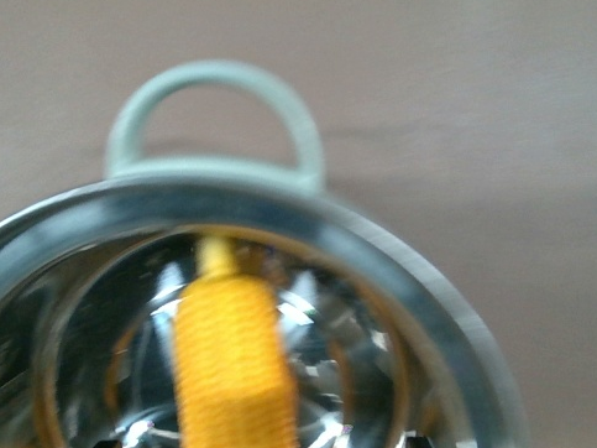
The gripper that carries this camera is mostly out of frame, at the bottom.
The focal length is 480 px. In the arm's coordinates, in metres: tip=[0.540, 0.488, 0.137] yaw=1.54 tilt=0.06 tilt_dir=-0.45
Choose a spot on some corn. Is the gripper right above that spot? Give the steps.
Corn: pixel (236, 386)
Where the gripper would land: (271, 417)
Gap right in the image ~ -0.012 m
Gap up in the image ~ 0.014 m
Image right, in the arm's axes = (cos(yaw), sin(yaw)) = (cos(1.54), sin(1.54)) = (0.031, 1.000)
Image up, in the arm's axes = (-sin(yaw), cos(yaw)) = (-1.000, 0.031)
Move = gap right * image right + gap up * image up = -0.012 * (0.031, 1.000) + 0.014 * (-1.000, 0.031) = (-0.014, -0.012) m
Goal = tip + move = (0.540, 0.488) + (-0.014, -0.012) = (0.526, 0.476) m
Length of the move = sqrt((-0.014)**2 + (-0.012)**2) = 0.018 m
Lined up (within 0.02 m)? 0.018 < 0.02, so yes
